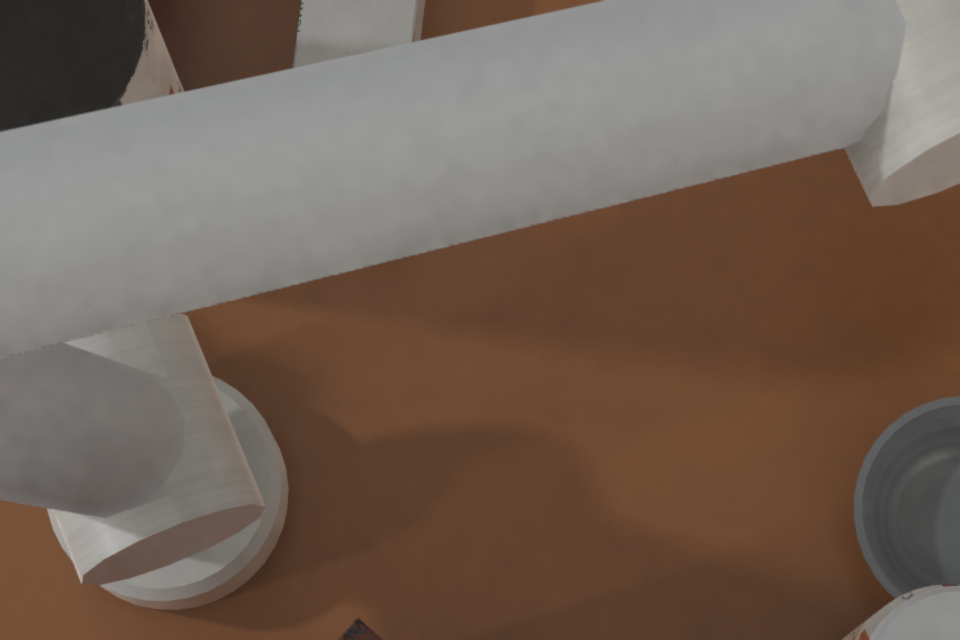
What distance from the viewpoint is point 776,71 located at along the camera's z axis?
61.0cm

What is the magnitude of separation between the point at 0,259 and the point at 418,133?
0.328 feet

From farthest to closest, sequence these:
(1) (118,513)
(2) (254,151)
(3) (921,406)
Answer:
(3) (921,406)
(1) (118,513)
(2) (254,151)

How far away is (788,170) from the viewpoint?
955mm

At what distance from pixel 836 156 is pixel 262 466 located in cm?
24.9

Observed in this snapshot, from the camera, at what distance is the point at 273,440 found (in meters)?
0.90

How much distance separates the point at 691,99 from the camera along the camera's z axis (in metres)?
0.60

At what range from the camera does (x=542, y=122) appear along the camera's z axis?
0.59 meters

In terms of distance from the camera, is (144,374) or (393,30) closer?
(144,374)

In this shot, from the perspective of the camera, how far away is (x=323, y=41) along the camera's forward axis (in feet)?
3.05

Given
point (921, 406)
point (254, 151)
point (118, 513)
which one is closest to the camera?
point (254, 151)

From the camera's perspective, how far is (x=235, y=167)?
1.841 ft

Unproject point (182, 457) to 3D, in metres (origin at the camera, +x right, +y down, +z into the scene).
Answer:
(-0.095, 0.044, 0.801)

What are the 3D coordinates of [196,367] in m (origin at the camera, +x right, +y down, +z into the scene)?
(-0.093, 0.016, 0.822)

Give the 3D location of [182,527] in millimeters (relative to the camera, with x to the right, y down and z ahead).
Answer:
(-95, 66, 801)

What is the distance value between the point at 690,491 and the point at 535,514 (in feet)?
0.19

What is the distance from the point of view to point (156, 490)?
31.31 inches

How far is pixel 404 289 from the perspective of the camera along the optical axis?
946 mm

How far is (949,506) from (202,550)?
27.5 centimetres

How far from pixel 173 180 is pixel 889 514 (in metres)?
0.43

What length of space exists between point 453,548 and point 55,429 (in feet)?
0.84

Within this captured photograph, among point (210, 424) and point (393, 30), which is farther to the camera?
point (393, 30)
